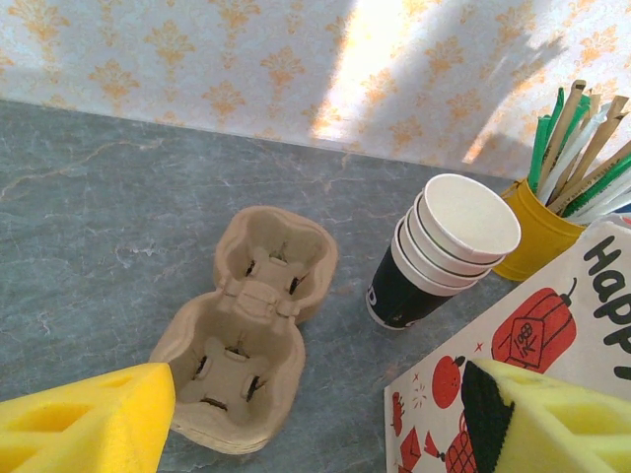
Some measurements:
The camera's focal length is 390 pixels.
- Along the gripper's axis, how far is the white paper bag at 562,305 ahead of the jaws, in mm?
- 88 mm in the pointing direction.
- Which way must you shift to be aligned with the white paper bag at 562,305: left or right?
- right
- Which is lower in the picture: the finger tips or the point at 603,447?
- The point at 603,447 is lower in the picture.
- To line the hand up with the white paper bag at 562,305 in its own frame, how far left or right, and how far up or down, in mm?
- The in-plane displacement from the gripper axis to the white paper bag at 562,305 amounts to 121 mm to the right and 41 mm down.
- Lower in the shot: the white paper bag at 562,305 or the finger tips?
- In the shot, the finger tips appear lower than the white paper bag at 562,305.
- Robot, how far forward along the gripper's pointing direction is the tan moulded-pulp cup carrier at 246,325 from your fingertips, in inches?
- The tan moulded-pulp cup carrier at 246,325: 7.1 in.
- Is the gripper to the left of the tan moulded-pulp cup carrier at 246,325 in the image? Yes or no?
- No.
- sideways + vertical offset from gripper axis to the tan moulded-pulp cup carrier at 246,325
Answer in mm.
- It's 55 mm to the left and 128 mm down in the gripper's frame.
